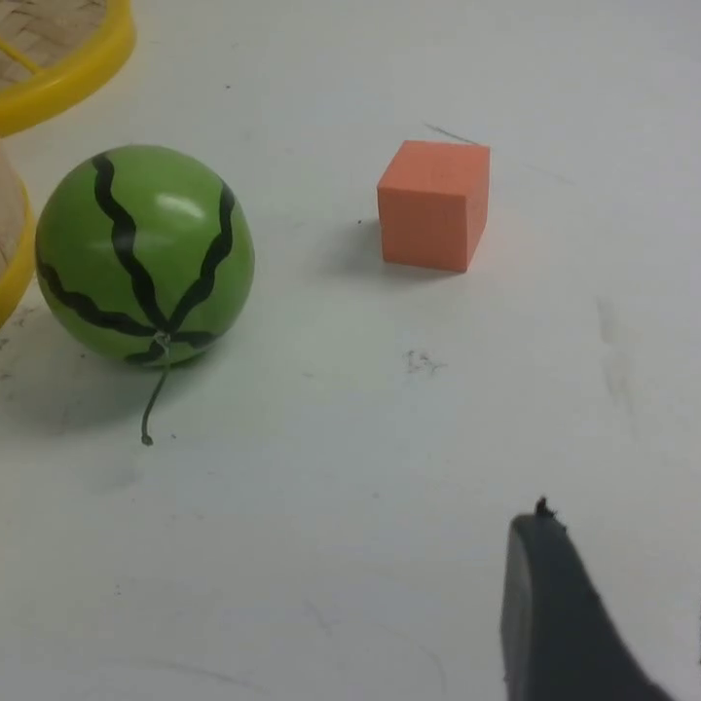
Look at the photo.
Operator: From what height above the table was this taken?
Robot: 226 mm
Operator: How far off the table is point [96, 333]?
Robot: 34 mm
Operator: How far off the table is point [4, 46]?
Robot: 26 mm
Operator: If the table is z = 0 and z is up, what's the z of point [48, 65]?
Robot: 18 mm
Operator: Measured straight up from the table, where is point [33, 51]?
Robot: 19 mm
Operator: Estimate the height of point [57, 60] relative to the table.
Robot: 18 mm
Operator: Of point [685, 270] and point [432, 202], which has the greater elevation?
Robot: Point [432, 202]
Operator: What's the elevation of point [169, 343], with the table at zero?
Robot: 25 mm
